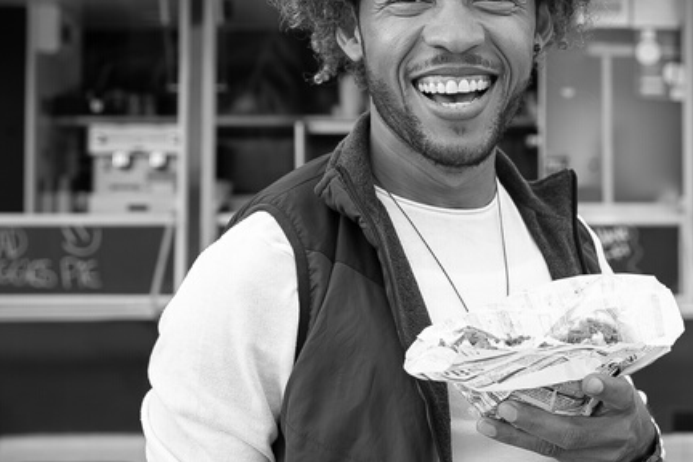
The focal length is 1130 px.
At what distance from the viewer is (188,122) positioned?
5.34m

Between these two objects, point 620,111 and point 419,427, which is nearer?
point 419,427

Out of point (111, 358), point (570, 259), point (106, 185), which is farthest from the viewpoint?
point (106, 185)

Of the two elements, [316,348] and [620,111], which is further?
[620,111]

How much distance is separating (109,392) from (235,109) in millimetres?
1795

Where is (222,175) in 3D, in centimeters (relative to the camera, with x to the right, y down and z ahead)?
(-64, -29, 593)

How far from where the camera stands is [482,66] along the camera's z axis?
165 cm

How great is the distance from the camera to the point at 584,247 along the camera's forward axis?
193 centimetres

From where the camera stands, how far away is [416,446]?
58.2 inches

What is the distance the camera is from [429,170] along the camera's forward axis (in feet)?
5.64

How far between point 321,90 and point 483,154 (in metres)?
4.95

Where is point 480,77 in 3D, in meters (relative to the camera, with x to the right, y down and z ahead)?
(0.20, -0.23, 1.66)

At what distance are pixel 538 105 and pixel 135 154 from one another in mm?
2133

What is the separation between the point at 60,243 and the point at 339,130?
1.55 meters

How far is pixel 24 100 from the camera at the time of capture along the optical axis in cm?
683

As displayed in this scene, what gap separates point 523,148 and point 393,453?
16.1 feet

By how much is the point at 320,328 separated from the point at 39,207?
535 centimetres

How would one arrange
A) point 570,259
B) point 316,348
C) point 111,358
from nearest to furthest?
point 316,348
point 570,259
point 111,358

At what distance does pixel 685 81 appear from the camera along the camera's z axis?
5.18 meters

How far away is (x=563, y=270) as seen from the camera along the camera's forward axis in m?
1.81

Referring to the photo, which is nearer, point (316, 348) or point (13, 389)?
point (316, 348)

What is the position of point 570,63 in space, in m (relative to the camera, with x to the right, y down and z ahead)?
(1.10, -0.83, 5.47)

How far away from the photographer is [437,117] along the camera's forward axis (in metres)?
1.66
